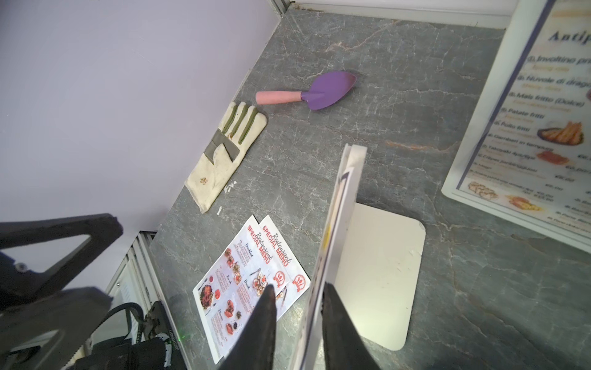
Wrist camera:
Seen from the camera, which direction should I sweep my arm to get from the Dim Sum menu at [528, 170] over to the purple trowel at [331, 85]: left or right?
=> Left.
If the purple trowel at [331, 85] were moved across to the opposite side of the gripper, which way would it go in the image, right or left?
=> Left.
To keep the Dim Sum menu at [528, 170] from colliding with the pink handle at [265, 96], which sideways direction in the image should it not be moved, right or left?
=> Left.
If someone viewed this photo upside down, would the Dim Sum menu at [528, 170] look lower than the purple trowel at [331, 85] to them?
=> No.
